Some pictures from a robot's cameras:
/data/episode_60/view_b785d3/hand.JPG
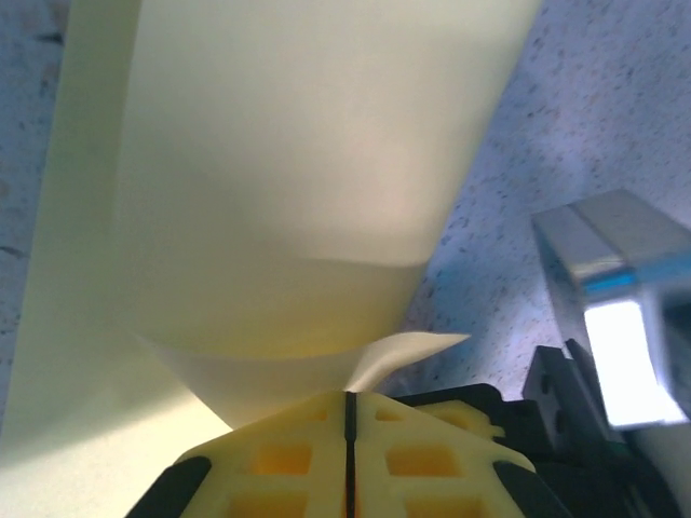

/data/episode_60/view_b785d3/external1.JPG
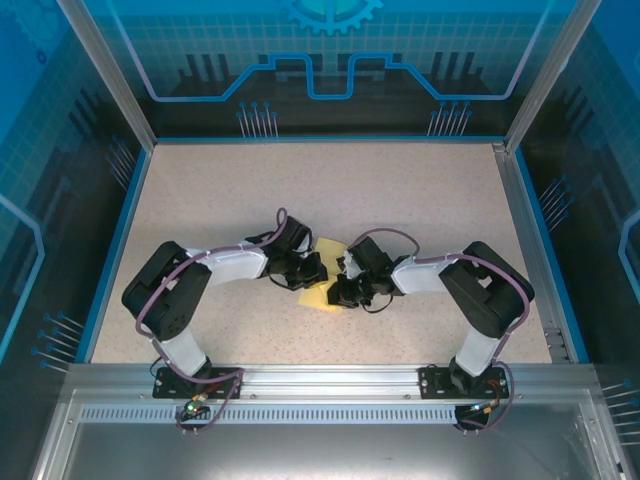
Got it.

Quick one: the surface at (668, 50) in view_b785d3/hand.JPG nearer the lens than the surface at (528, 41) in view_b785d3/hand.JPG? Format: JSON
{"result": false}
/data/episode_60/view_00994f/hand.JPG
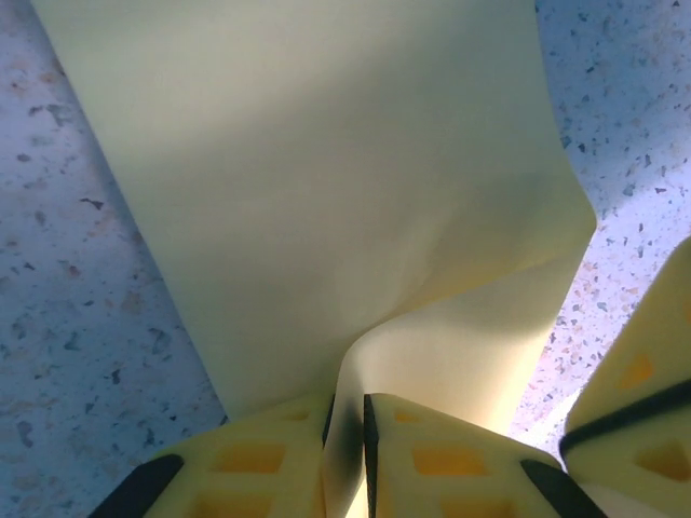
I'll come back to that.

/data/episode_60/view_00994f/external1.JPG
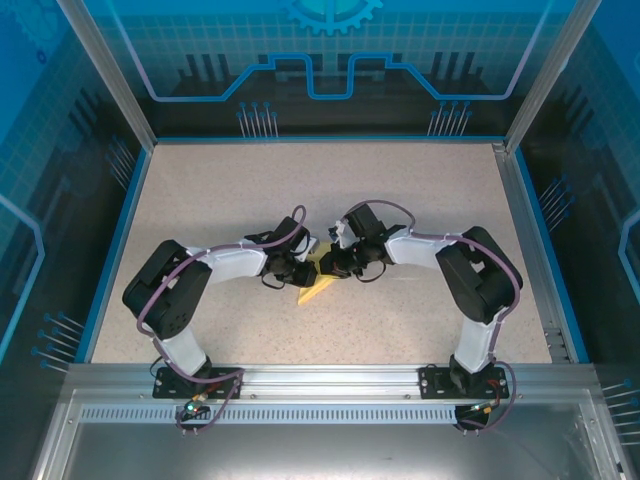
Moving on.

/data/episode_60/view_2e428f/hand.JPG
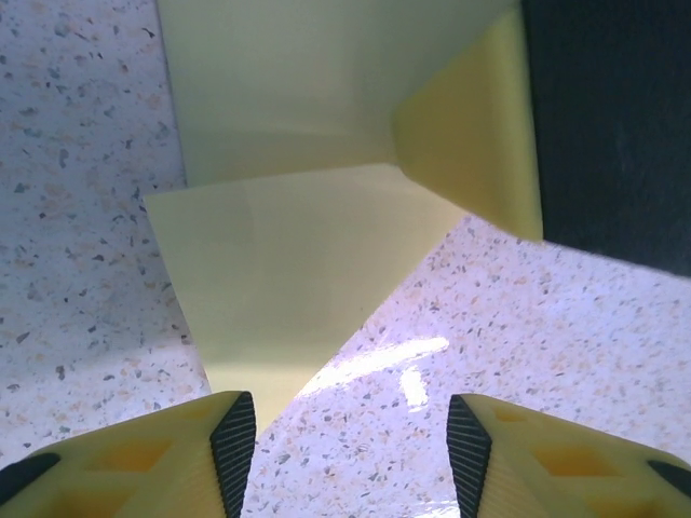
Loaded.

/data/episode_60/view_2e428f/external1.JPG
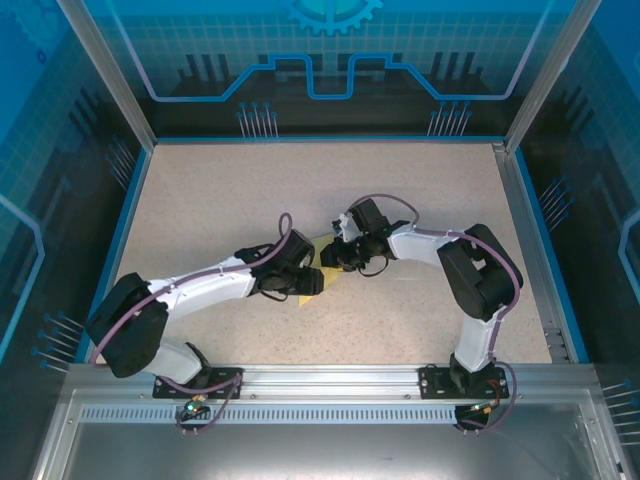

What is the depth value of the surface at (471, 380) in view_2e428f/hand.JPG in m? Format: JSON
{"result_m": 0.172}
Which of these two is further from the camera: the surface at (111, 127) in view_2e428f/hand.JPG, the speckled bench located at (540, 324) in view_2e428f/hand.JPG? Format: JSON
{"result": "speckled bench located at (540, 324) in view_2e428f/hand.JPG"}
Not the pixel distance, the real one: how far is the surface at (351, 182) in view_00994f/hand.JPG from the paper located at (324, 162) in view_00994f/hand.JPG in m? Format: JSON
{"result_m": 0.007}
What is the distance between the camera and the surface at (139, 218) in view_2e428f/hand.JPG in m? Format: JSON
{"result_m": 0.125}
